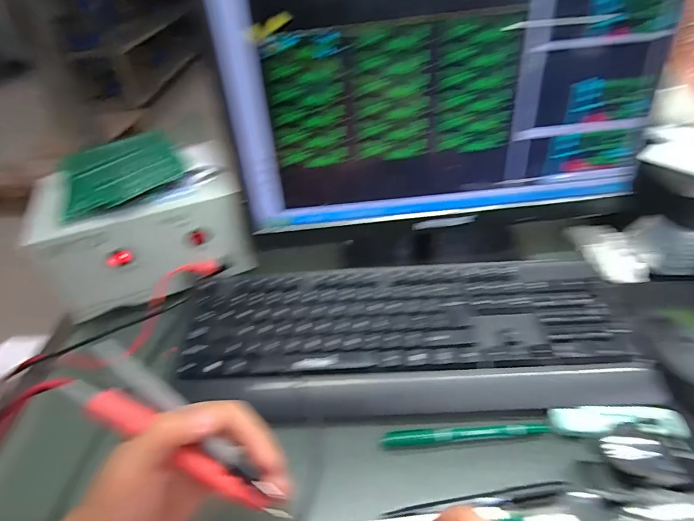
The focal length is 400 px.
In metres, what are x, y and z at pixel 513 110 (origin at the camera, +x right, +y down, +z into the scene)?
(0.168, -0.151, 0.401)

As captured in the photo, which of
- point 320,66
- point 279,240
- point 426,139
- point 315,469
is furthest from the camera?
point 279,240

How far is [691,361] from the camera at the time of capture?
35.5cm

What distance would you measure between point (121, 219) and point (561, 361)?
1.471ft

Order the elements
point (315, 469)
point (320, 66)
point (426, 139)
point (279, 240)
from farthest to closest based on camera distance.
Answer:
point (279, 240) → point (426, 139) → point (320, 66) → point (315, 469)

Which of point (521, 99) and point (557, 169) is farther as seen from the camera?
point (557, 169)

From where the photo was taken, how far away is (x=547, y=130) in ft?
1.33

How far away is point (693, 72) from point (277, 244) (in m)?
0.50

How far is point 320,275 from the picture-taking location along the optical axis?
44.3 centimetres

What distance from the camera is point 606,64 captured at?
379mm

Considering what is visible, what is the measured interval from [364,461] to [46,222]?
39.6cm

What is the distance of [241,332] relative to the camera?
0.40m

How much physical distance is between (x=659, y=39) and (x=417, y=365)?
1.249ft

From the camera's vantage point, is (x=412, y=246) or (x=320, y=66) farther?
(x=412, y=246)

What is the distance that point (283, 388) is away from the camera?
356 mm

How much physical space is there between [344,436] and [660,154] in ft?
1.49

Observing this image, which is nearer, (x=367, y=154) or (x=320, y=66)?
(x=320, y=66)

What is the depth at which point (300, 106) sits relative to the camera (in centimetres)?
37.8

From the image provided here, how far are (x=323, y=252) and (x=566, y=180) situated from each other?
0.990ft

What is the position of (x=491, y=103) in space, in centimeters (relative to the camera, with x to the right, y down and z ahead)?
(14.2, -15.5, 39.3)

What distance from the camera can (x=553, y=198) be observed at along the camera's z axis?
459 mm

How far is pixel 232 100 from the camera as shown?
14.65 inches

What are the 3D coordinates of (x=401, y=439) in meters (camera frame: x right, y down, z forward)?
(0.045, 0.150, 0.333)
